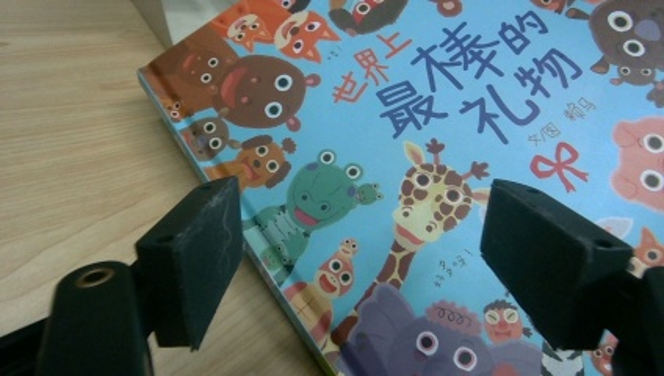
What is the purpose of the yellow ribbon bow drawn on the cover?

The ribbon bow drawn on the cover is red rather than yellow, and it appears to be a decoration.

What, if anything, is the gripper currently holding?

The gripper does not appear to be holding anything, as its jaws are open with nothing gripped between them.

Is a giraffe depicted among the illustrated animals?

Yes, a giraffe is depicted among the illustrated animals.

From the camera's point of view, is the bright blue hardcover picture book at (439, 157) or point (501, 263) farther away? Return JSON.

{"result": "bright blue hardcover picture book at (439, 157)"}

